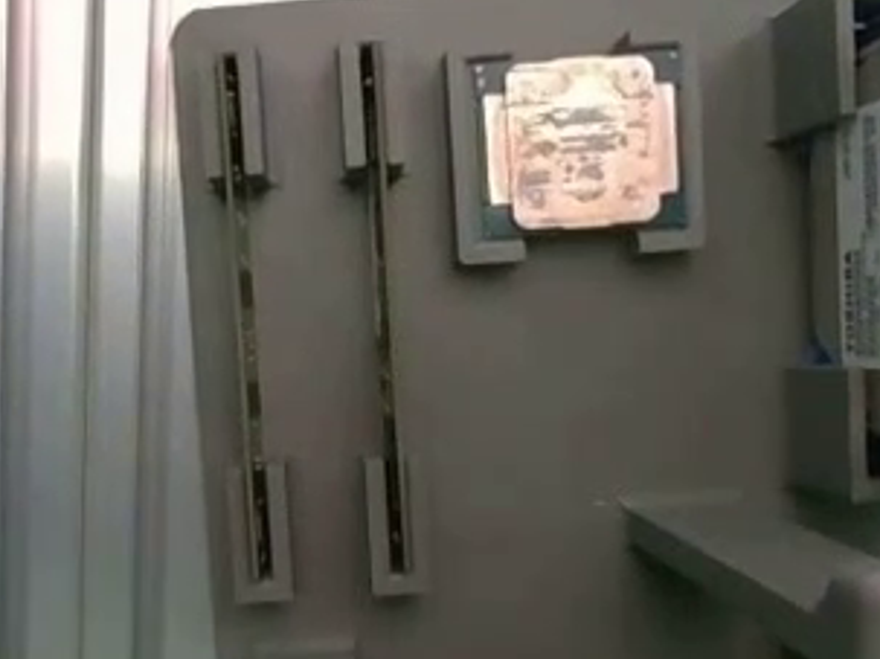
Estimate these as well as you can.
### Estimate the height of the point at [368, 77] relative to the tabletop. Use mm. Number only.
26

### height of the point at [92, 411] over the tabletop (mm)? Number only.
0

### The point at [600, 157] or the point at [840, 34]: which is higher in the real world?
point at [840, 34]

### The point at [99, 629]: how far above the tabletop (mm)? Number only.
0

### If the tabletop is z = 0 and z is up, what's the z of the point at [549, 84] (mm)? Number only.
22

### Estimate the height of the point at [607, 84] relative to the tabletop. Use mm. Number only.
22

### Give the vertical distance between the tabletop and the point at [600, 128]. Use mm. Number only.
22

